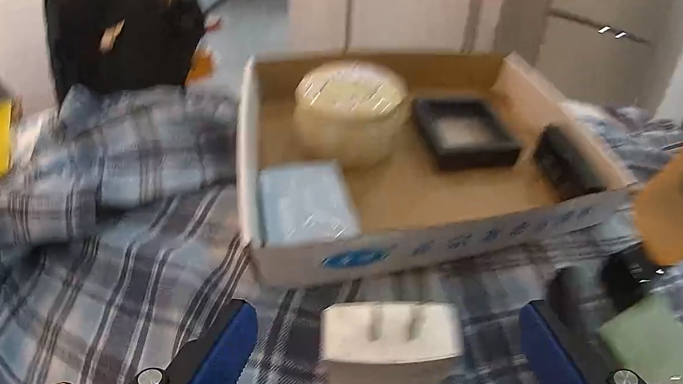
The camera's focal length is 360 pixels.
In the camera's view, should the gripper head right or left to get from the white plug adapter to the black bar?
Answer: Right
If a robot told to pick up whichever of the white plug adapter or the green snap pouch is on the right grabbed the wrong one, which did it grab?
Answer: The white plug adapter
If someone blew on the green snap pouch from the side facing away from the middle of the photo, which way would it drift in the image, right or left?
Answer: Left
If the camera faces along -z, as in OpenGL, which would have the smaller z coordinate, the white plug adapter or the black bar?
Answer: The black bar
